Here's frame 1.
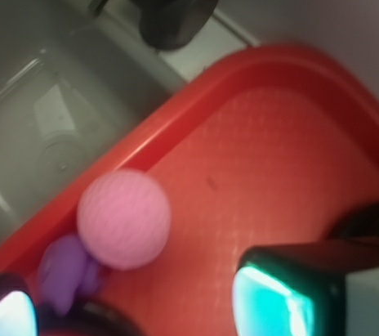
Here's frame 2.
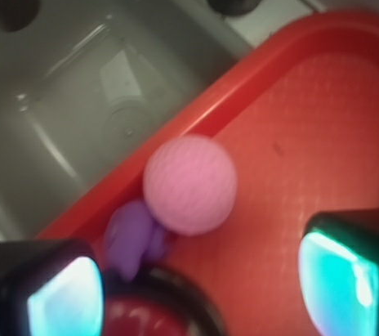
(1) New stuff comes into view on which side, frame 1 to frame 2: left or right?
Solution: Left
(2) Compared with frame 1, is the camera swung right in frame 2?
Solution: No
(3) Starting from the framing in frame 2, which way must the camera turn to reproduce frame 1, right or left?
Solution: Right
